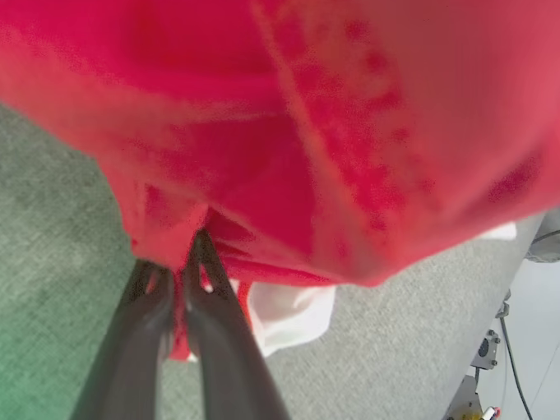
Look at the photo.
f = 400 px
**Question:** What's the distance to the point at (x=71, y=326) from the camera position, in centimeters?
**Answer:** 8.3 centimeters.

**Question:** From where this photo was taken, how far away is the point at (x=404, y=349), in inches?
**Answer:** 6.5 inches.

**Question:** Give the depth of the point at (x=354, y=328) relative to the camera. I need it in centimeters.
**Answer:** 14.5 centimeters.

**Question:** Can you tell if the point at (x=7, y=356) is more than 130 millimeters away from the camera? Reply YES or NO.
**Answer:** NO.

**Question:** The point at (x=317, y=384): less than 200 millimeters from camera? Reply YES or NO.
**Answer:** YES.

